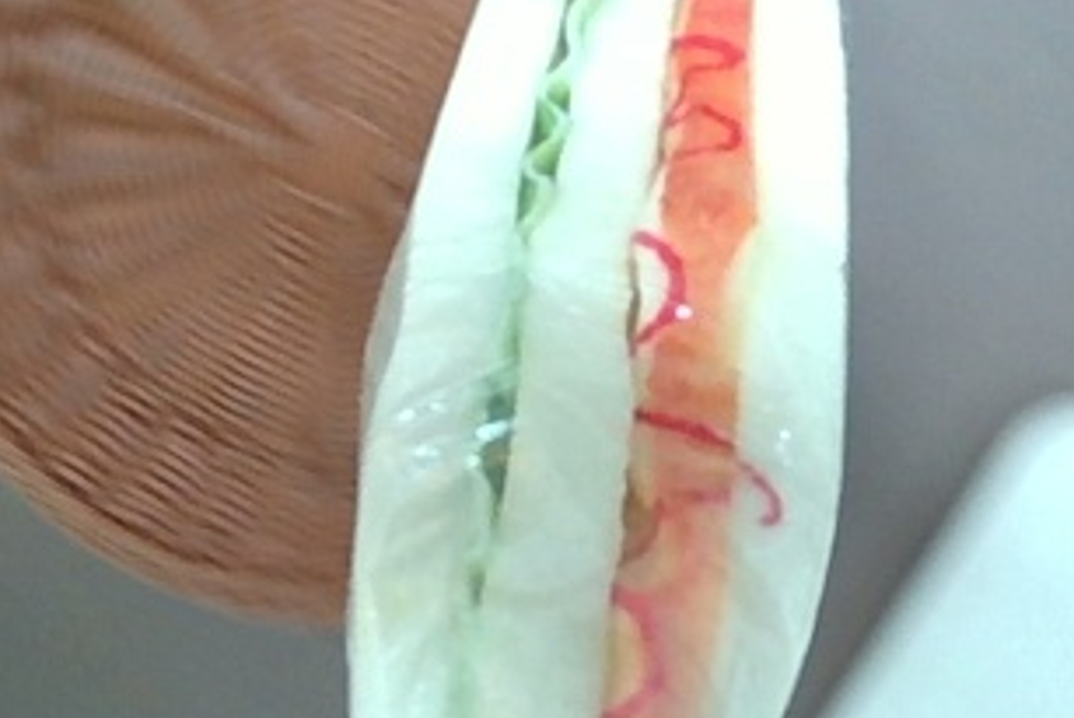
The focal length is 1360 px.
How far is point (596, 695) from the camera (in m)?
0.123
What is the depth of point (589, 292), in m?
0.140
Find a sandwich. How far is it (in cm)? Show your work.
Pixel: (606, 534)
Opposite edges: (363, 467), (837, 505)
Apparent size = √((837 - 363)² + (505 - 467)²) = 476 px
Real size ≈ 4.7 cm
Depth = focal length × real size / apparent size = 1360 × 4.7 / 476 = 13.4 cm
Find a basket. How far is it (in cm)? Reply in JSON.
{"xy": [201, 113], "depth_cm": 44.9}
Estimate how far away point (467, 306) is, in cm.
14.1
